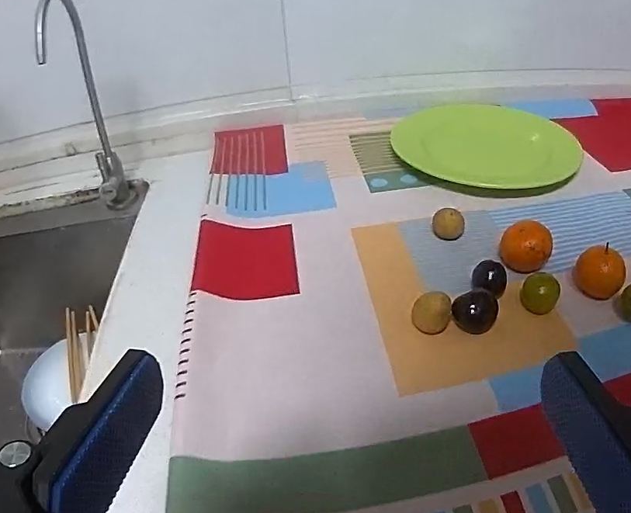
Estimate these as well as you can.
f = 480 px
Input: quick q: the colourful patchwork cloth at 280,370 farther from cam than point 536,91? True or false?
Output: False
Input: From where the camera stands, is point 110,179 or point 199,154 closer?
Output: Point 110,179
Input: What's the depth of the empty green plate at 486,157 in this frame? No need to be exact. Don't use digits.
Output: Four hundred ninety-three millimetres
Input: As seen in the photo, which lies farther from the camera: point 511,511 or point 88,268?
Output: Point 88,268
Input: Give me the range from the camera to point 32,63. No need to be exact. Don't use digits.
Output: Five hundred two millimetres
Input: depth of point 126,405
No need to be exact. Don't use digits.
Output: Ninety-four millimetres
